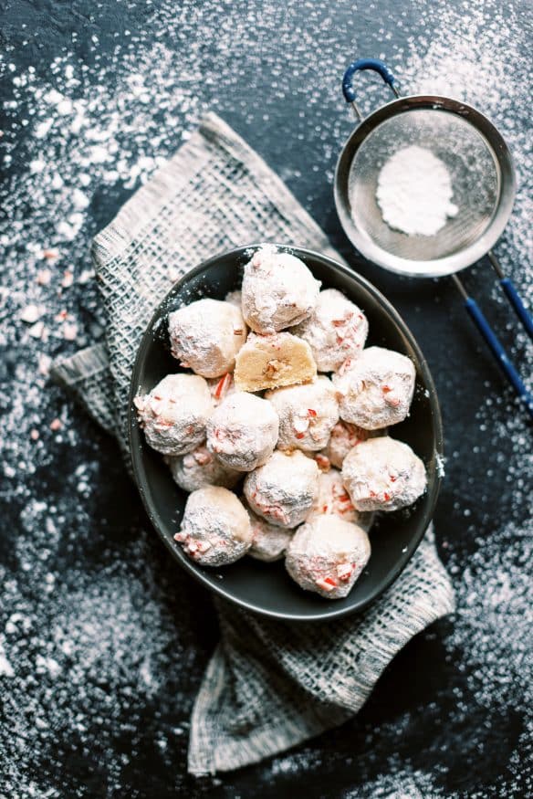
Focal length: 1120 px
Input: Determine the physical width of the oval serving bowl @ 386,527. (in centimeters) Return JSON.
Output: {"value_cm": 13.8}
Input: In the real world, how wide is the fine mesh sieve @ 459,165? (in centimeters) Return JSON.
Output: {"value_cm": 7.5}
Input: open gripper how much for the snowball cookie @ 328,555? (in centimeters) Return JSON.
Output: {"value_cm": 3.8}
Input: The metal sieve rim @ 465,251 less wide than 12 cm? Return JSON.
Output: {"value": true}
